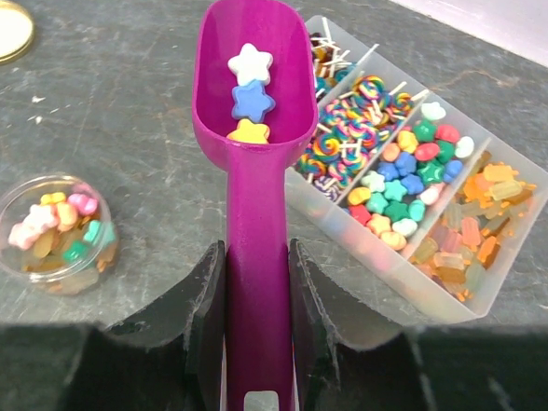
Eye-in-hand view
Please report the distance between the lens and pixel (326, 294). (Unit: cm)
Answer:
roughly 9.5 centimeters
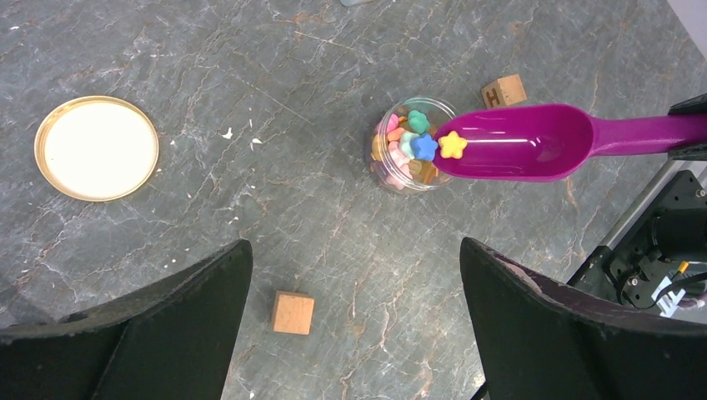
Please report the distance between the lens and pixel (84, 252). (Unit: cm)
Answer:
roughly 28.3 centimeters
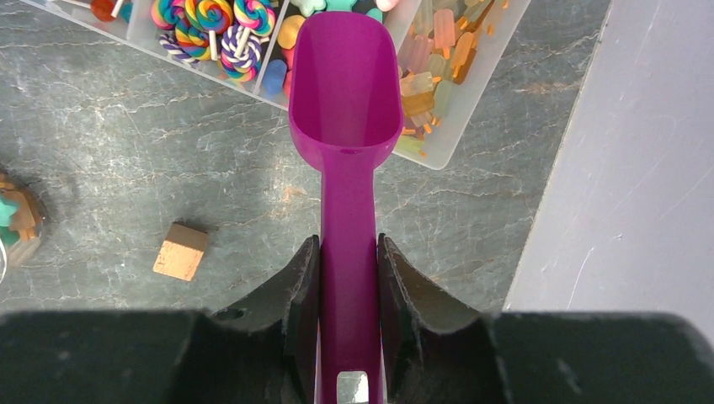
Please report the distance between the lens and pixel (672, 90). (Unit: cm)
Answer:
roughly 30.7 centimeters
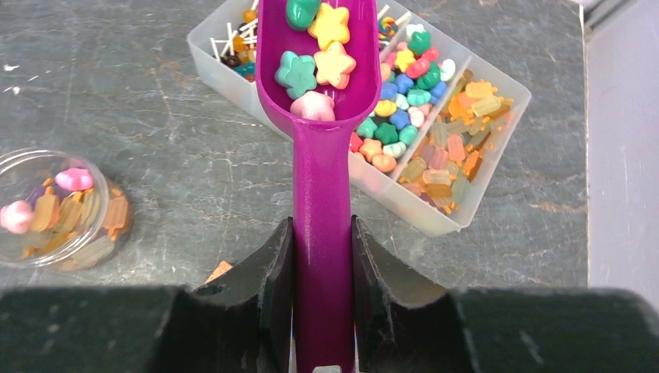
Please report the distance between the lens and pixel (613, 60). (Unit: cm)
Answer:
roughly 44.4 centimeters
